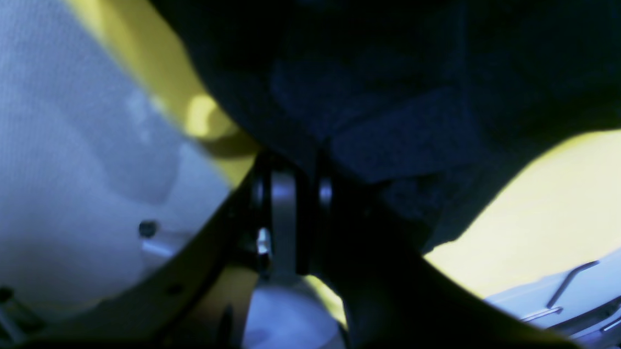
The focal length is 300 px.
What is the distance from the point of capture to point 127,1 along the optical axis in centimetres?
7.7

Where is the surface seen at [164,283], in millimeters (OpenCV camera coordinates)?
(-28, 21, 56)

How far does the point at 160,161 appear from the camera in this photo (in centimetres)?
11.5

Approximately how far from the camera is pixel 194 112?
103 millimetres

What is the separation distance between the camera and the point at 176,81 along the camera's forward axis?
0.307 ft

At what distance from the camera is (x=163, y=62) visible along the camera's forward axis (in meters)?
0.089

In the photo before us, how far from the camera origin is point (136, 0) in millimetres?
78

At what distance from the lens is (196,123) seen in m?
0.107

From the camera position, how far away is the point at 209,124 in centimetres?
10.8

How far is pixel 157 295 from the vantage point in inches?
2.06
